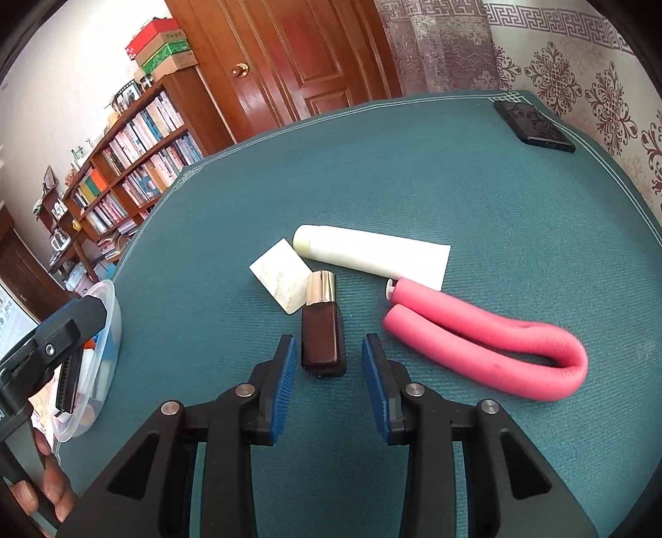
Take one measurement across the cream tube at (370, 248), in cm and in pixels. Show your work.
True size ≈ 2.5 cm
Edge pixels: (365, 272), (374, 233)
Apparent size = sqrt((374 - 365)^2 + (272 - 233)^2) = 40 px
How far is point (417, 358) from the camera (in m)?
0.117
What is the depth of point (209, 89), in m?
0.852
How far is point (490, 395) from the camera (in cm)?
9.2
